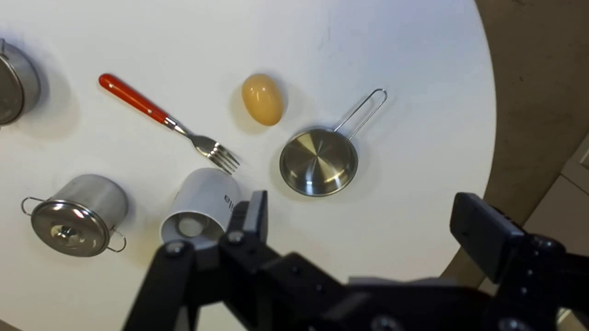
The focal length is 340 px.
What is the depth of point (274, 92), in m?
0.380
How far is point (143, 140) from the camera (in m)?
0.441
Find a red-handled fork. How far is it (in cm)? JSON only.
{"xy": [137, 101], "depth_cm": 40.5}
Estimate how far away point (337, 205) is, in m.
0.488
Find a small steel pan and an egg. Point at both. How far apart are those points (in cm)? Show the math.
Small steel pan: pixel (318, 162), depth ~ 42.7 cm
Egg: pixel (263, 100), depth ~ 37.6 cm
Offset in the image plane ~ 9.4 cm
Depth offset = 42.7 - 37.6 = 5.1 cm
Straight-line distance = sqrt(offset in the image plane**2 + depth offset**2) = sqrt(9.4**2 + 5.1**2) = 10.7 cm
